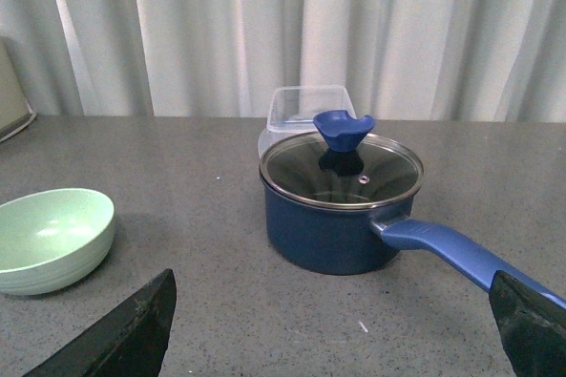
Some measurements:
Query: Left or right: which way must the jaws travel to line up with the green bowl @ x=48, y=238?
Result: left
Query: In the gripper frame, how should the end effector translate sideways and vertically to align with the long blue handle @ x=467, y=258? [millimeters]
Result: right 107, down 93
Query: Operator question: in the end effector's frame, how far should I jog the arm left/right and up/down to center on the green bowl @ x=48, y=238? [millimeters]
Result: left 274, down 174
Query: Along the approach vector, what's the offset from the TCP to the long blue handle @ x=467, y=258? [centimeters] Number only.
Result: 12.2
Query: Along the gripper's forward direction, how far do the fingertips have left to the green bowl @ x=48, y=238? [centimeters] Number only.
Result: 25.1
